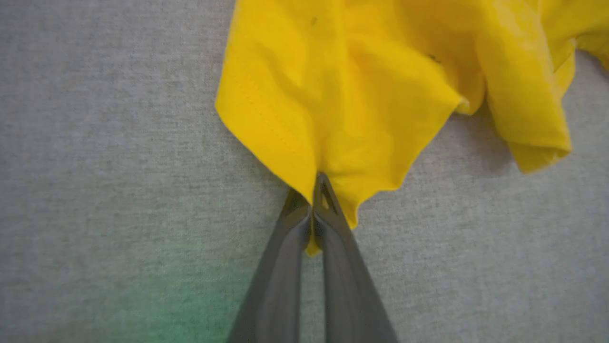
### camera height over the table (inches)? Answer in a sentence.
It's 3.6 inches up.

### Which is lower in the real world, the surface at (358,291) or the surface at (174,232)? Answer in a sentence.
It's the surface at (174,232).

